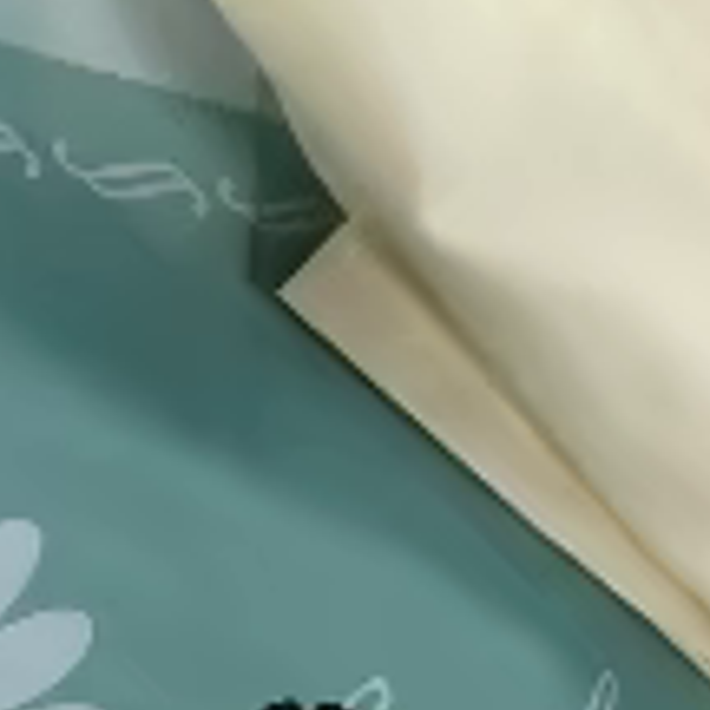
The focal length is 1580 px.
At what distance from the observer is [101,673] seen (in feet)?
0.935

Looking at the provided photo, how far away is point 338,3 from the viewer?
25.8 centimetres

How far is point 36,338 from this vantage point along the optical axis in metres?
0.287

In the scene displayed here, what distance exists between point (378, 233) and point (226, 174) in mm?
35

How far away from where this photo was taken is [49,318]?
289 millimetres

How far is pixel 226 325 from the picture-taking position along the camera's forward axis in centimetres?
31.1

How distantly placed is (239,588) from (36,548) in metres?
0.043

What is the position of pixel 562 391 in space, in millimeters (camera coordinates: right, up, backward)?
(41, -7, -312)

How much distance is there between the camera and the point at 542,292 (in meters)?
0.295

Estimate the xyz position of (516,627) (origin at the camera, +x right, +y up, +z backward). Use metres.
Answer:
(0.035, -0.060, -0.343)

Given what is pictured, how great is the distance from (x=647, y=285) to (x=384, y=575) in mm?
79

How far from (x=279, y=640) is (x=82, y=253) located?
8.4 cm

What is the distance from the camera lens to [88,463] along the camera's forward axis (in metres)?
0.290

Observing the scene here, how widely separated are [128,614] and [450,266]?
0.287ft

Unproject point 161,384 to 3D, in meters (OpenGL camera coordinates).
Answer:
(-0.037, -0.006, -0.301)

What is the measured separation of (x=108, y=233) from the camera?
11.77 inches

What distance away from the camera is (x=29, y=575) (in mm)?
280
